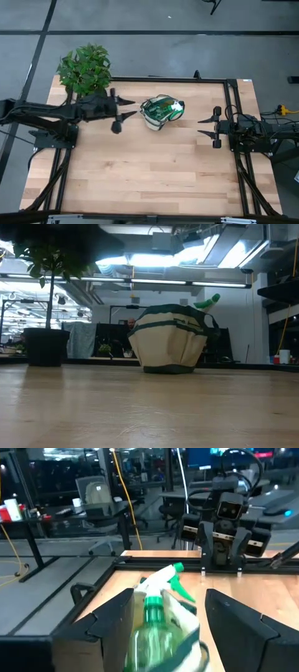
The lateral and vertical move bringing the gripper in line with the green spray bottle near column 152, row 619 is 0.007 m left and 0.115 m down.
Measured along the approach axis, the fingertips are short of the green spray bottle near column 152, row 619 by 0.139 m.
